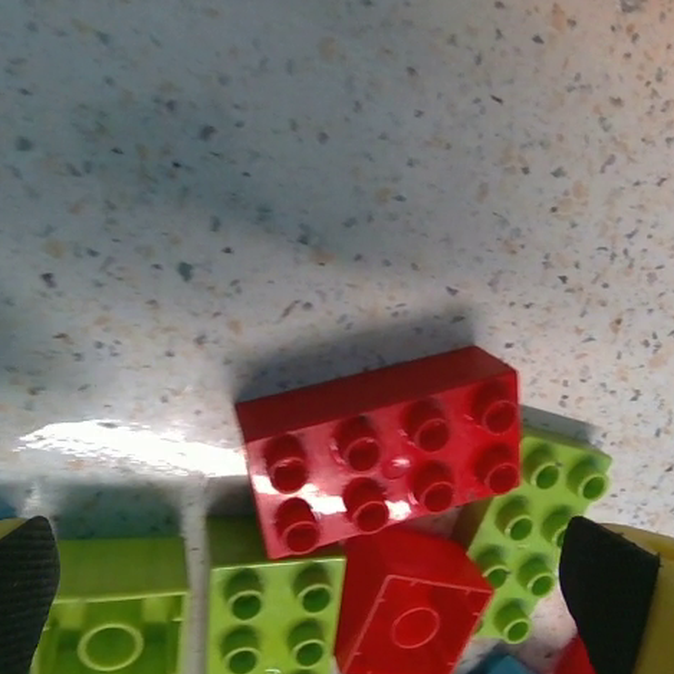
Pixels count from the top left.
If paint floods the photo upward from the bottom, does the light green brick located at (275,610) stay clear of it longer than the red lego located at (361,453)?
Answer: no
Calling sorted(objects, key=lambda o: o.y) on pixel coordinates with y pointing down, which is first, the red lego located at (361,453) or the light green brick located at (275,610)?
Answer: the red lego
